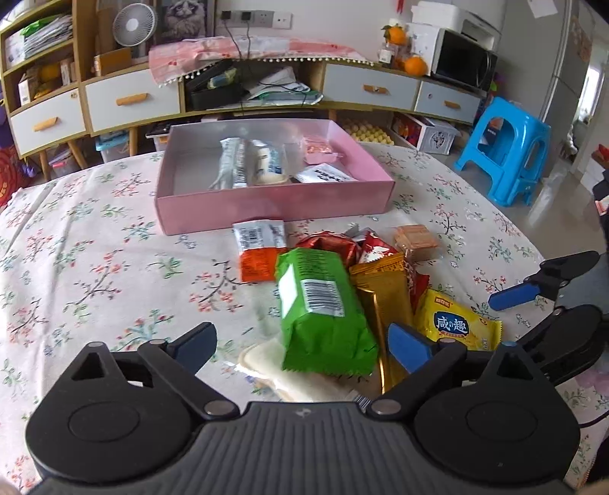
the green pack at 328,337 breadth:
4.9 centimeters
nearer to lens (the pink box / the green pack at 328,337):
the green pack
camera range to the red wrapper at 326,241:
23.3 centimeters
